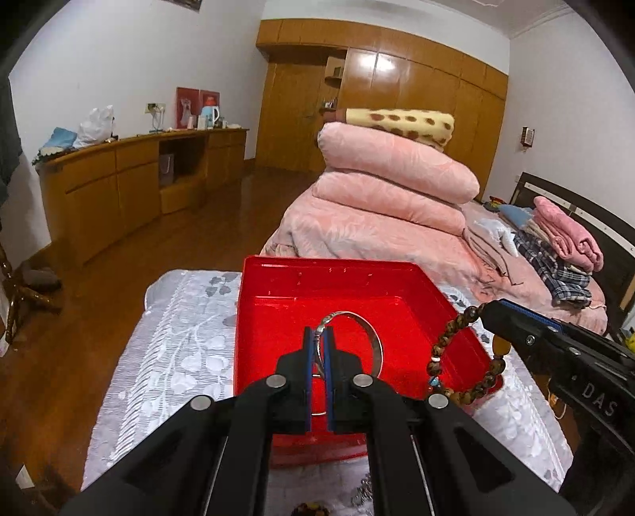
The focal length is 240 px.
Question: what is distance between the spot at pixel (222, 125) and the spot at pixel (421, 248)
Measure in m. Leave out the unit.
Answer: 2.19

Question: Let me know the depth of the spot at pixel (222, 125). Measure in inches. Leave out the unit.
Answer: 76

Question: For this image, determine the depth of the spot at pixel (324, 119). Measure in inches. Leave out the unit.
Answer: 33

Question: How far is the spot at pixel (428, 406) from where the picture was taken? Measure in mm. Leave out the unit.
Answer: 62

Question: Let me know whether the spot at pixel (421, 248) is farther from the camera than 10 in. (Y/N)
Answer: Y

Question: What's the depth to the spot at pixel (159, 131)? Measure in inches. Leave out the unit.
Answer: 53

